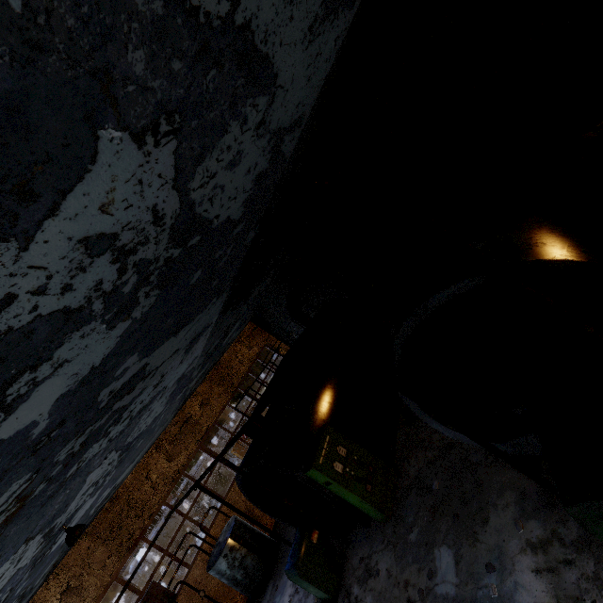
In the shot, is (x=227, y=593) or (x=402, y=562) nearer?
(x=402, y=562)

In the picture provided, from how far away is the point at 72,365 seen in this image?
345 cm

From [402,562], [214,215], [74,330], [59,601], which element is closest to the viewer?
[74,330]

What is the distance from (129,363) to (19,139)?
4177 mm

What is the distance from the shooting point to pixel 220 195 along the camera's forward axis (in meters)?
4.34

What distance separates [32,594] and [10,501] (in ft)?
31.4

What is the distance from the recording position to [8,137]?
1.55 meters

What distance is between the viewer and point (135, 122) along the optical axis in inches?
87.3

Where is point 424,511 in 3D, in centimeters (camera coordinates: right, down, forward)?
(283, 482, 694)

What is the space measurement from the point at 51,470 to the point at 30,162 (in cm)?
522

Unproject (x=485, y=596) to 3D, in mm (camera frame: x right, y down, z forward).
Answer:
(2957, 4742, 4840)

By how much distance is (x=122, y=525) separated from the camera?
12.0 meters

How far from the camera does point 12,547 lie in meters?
5.31

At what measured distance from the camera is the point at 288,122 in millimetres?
5051

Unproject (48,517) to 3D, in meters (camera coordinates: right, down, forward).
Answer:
(-5.17, 4.42, 6.16)

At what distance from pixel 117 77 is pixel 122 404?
19.8ft

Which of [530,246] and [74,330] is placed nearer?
[74,330]

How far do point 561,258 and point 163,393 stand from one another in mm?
9762

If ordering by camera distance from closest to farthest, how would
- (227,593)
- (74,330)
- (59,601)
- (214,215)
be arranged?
(74,330) → (214,215) → (59,601) → (227,593)

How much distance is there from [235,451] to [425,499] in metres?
25.4

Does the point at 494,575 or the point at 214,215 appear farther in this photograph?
the point at 494,575

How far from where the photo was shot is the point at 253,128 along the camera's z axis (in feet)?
13.2

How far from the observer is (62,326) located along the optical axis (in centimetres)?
287
